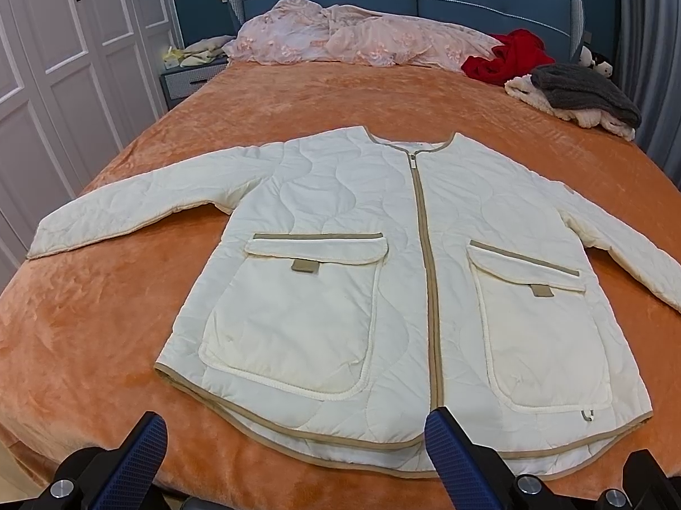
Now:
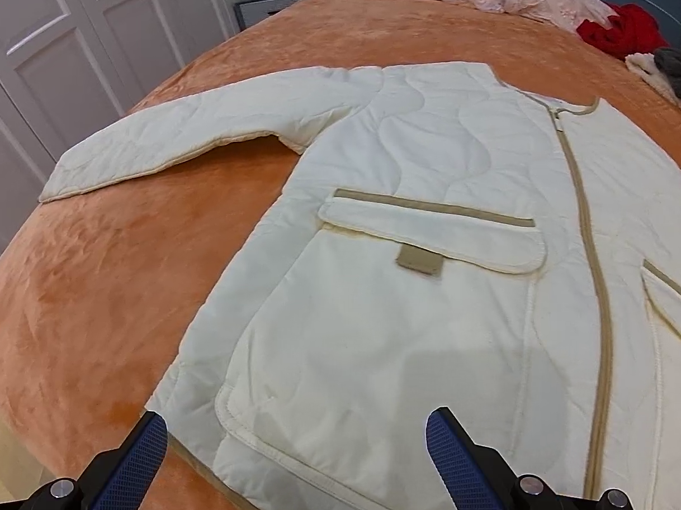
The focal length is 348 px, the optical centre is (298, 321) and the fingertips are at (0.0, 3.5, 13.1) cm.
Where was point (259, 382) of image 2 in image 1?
[222, 335]
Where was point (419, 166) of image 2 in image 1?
[306, 213]
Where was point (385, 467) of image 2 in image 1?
[295, 363]
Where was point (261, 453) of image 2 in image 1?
[228, 372]
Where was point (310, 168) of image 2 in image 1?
[236, 222]
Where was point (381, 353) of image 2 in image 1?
[285, 312]
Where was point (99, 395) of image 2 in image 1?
[115, 373]
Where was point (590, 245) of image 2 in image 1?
[424, 239]
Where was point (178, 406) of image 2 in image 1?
[178, 355]
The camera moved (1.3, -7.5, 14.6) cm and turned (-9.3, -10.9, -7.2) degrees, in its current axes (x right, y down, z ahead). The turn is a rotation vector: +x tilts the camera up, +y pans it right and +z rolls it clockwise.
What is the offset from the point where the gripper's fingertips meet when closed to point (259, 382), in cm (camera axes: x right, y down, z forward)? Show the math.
Same point in image 1: (222, 335)
Lens distortion: small
With the camera's turn undone = (222, 335) rotated by (9.3, 10.9, 7.2) degrees = (291, 273)
Parallax in y = 273 - 382 = -109 px
Pixels from centre = 273 - 321 = -48 px
Depth = (focal length * move down - pixels from centre * move ahead) / parallax = (348 * (-7.5) - (-48) * 14.6) / (-109) = (-2610 - (-700.8)) / (-109) = -1909.2 / (-109) = 17.5 cm
Right of the camera = (x - centre x) * depth / focal length = (259 - 298) * 17.5 / 348 = -2.0 cm
Down from the camera = (y - centre y) * depth / focal length = (382 - 321) * 17.5 / 348 = 3.1 cm
From the fingertips = (right, down, depth) - fingertips = (-2.0, 3.1, 17.5) - (0.0, 3.5, 13.1) = (-2.0, -0.4, 4.4) cm
Would the fingertips close on that exact spot? no
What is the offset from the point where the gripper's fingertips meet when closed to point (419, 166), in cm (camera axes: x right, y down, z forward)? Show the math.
Same point in image 1: (306, 213)
Lens distortion: too large to triangulate
Estimated depth ~ 25.0 cm
Right of the camera ~ 9.8 cm
Down from the camera ~ -12.6 cm
From the fingertips = (right, down, depth) - fingertips = (9.8, -12.6, 25.0) - (0.0, 3.5, 13.1) = (9.8, -16.1, 11.9) cm
Would the fingertips close on that exact spot? no
